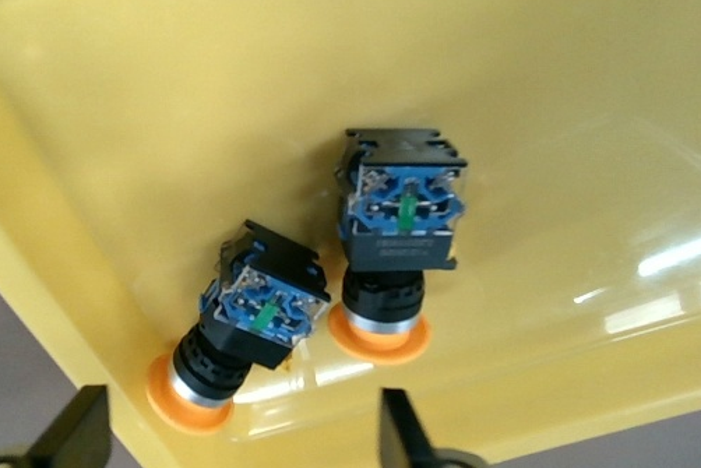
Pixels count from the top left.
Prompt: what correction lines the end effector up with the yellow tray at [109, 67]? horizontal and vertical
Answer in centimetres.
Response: left by 4.3 cm and up by 10.2 cm

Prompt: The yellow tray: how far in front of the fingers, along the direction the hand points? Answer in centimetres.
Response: 1.3 cm

